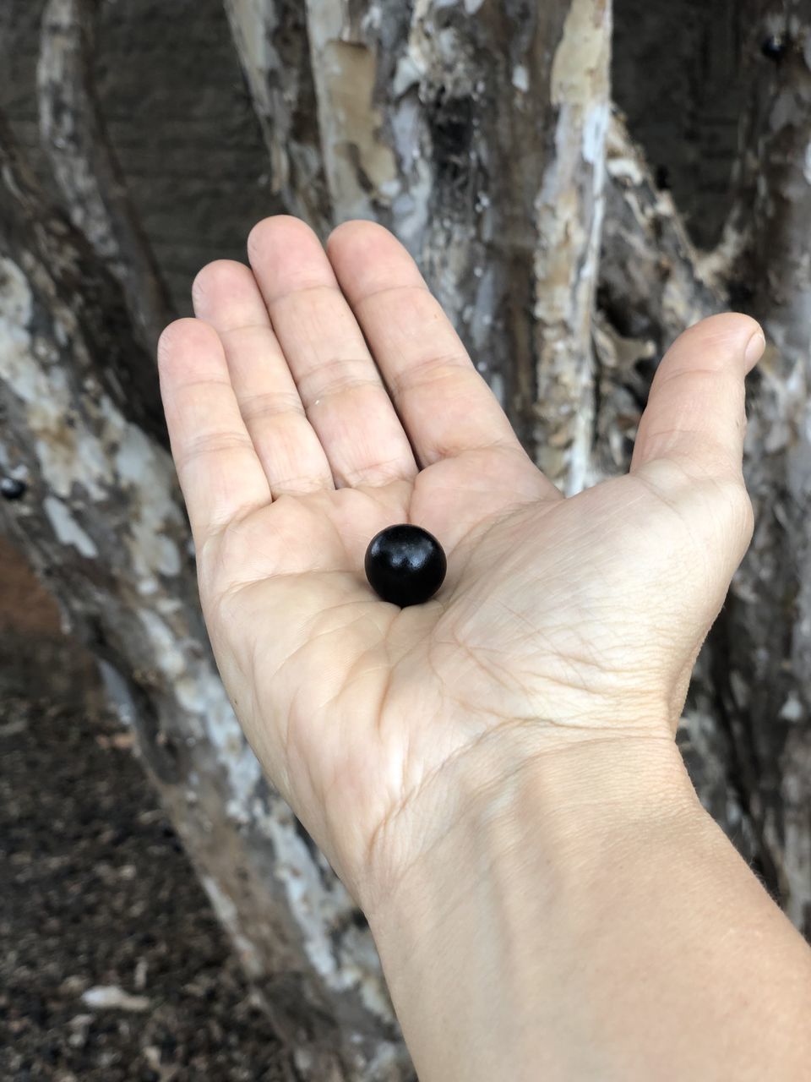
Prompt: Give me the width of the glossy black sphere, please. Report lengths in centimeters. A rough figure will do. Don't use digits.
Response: Two centimetres.

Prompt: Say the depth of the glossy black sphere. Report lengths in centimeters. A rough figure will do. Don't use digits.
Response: Thirty-five centimetres.

